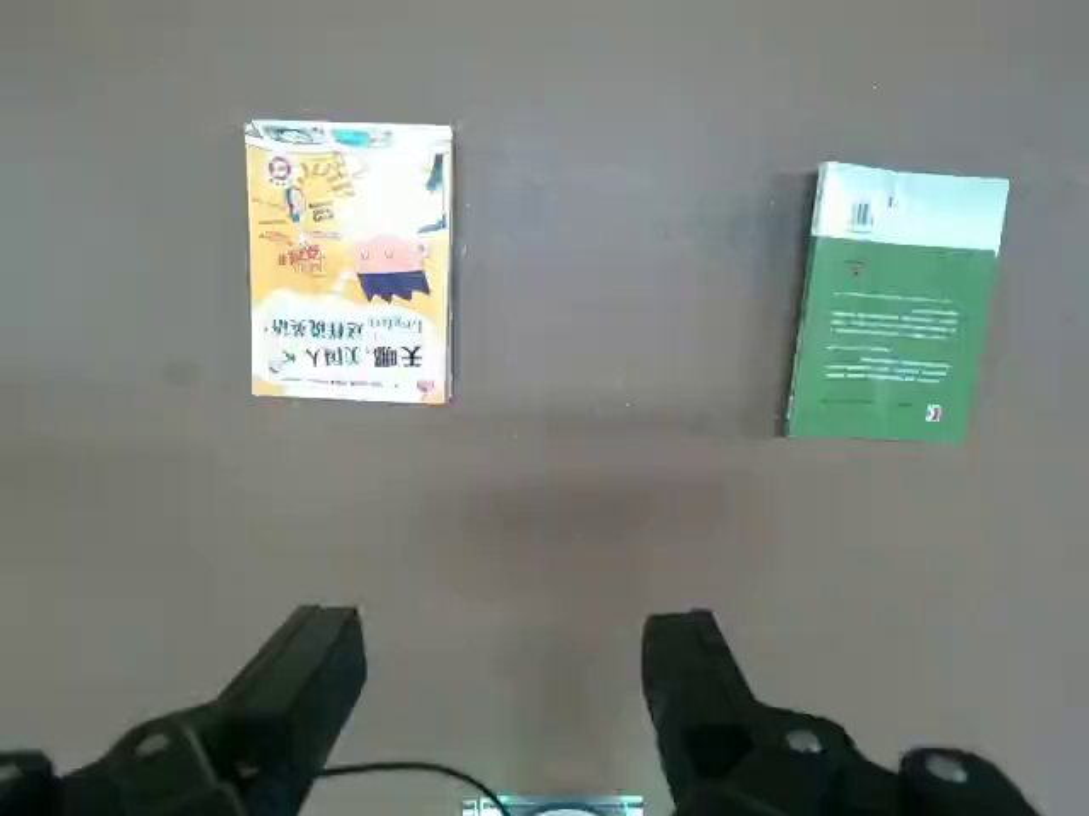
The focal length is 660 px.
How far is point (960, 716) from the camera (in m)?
0.69
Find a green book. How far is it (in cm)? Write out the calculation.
Position in the image: (902, 272)
Endpoints: (879, 437), (914, 174)
Apparent size = √((914 - 879)² + (437 - 174)²) = 265 px
Actual size ≈ 23.4 cm
Depth = focal length × actual size / apparent size = 660 × 23.4 / 265 = 58.3 cm
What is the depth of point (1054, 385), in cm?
61.7
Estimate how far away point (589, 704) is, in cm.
68.0
